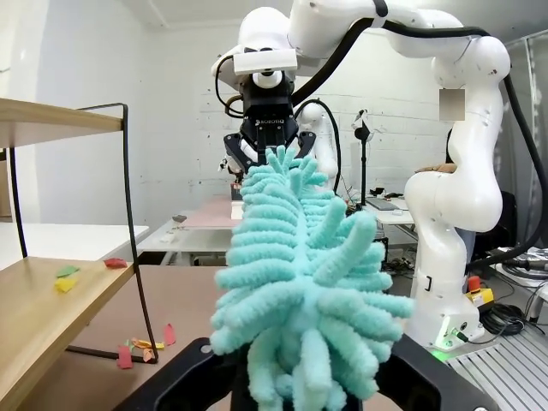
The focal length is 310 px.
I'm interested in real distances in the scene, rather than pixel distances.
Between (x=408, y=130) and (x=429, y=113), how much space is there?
39.8cm

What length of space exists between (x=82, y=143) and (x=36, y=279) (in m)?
2.083

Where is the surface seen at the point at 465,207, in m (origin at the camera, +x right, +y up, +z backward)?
(0.370, 0.005, -0.522)

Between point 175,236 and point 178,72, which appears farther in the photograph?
point 178,72

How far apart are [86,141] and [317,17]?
219.7 centimetres

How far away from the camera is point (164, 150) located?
3.237 meters

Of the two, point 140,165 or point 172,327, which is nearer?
point 172,327

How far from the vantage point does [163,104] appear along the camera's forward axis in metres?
3.147

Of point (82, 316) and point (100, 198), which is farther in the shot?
point (100, 198)

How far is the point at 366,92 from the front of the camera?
129.44 inches

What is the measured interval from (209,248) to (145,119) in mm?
2046

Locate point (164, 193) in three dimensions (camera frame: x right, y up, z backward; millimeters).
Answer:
(-1217, 190, -3309)

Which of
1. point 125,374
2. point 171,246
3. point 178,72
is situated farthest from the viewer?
point 178,72

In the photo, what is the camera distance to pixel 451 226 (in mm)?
611

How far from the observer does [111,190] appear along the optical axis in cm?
243.7

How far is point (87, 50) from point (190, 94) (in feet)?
4.720

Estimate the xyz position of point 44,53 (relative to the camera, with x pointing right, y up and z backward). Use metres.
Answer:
(-1.361, 0.927, -1.296)

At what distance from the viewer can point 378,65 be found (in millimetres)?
3246

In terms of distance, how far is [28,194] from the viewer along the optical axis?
1428mm

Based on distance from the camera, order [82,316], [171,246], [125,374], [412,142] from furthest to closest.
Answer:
[412,142] → [171,246] → [125,374] → [82,316]

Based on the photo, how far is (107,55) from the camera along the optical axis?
2.141m

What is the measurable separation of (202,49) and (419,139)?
2.741 meters

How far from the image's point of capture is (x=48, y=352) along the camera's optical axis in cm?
17.2
